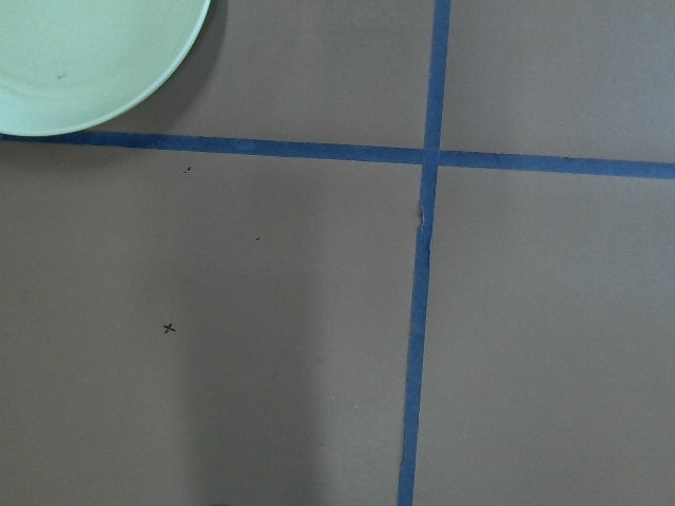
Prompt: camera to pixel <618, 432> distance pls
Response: The depth is 32.2 cm.

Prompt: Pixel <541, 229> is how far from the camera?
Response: Estimated at 31.8 cm.

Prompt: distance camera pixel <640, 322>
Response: 31.8 cm, roughly.

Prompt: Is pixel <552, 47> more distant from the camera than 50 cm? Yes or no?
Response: no

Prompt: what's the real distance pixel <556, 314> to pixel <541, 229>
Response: About 5.7 cm.

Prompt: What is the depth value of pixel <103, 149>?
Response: Looks like 32.7 cm.

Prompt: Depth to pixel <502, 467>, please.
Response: 32.6 cm, roughly.

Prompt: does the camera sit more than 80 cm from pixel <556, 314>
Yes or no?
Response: no

